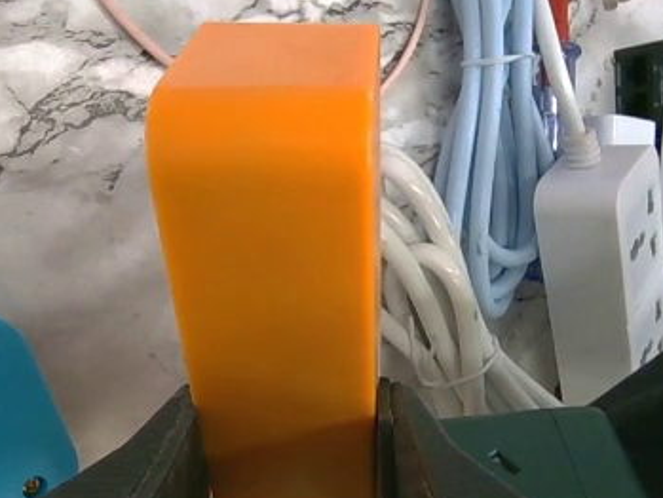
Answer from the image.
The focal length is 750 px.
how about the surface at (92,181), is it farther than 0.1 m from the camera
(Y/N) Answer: Y
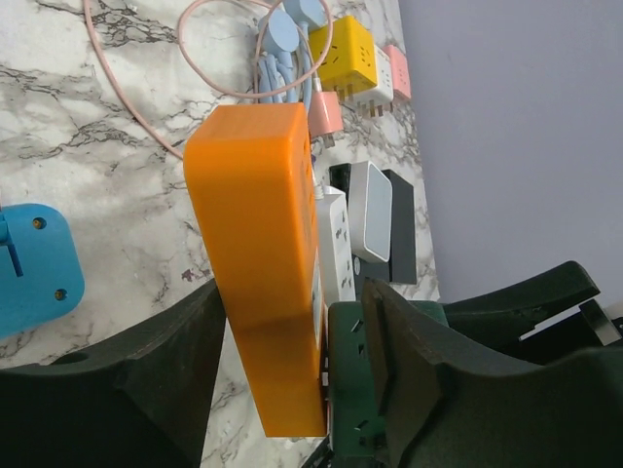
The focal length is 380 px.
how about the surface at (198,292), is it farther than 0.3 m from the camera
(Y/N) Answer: N
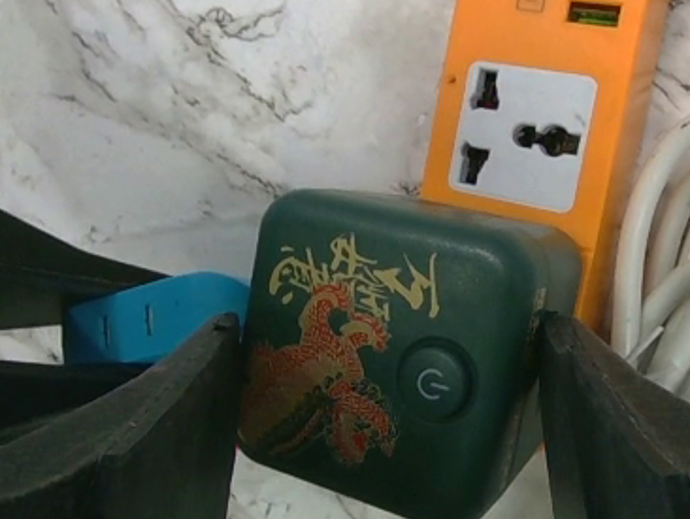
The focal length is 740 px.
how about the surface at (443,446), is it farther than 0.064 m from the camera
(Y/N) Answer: Y
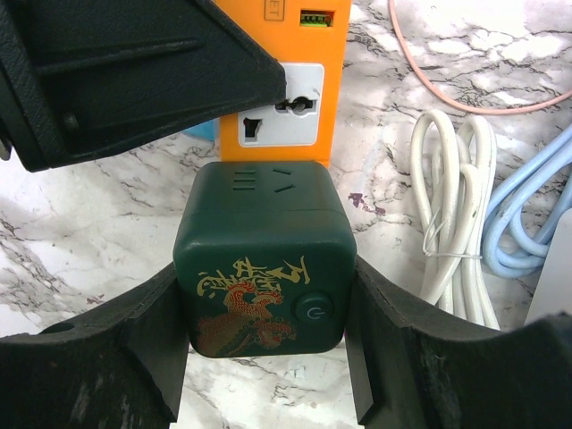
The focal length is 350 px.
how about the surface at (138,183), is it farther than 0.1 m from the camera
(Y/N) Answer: Y
